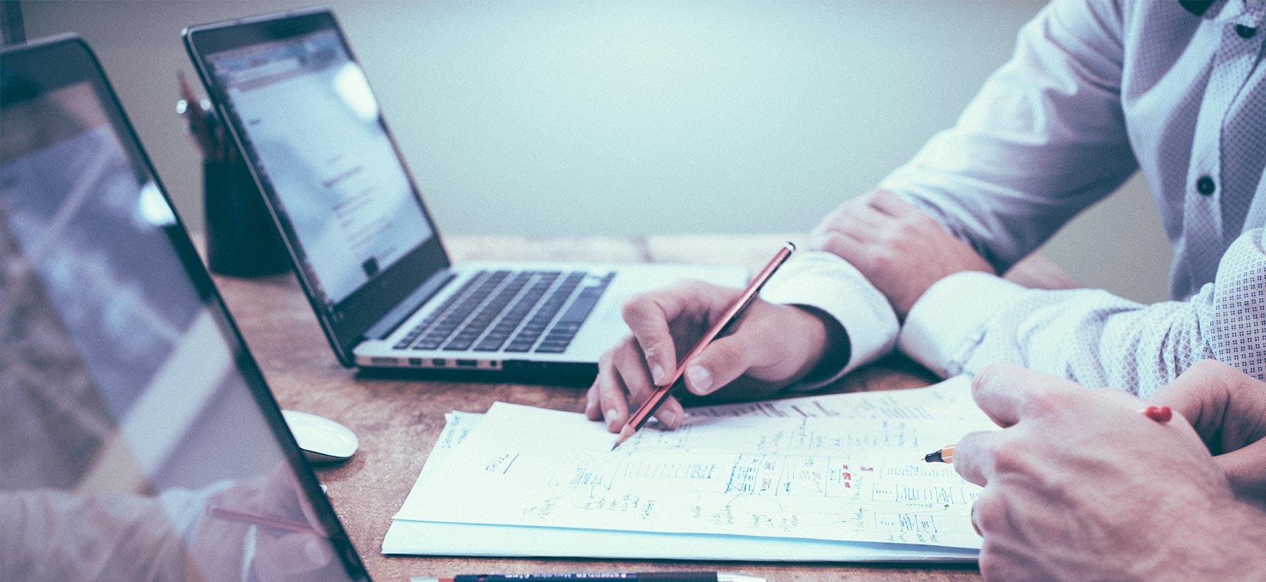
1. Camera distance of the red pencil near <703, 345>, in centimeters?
about 62.8 cm
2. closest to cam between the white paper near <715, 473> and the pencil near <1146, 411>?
the pencil
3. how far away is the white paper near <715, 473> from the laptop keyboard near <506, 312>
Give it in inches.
about 10.5 in
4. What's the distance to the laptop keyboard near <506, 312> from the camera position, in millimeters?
about 769 mm
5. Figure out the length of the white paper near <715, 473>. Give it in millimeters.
about 281 mm
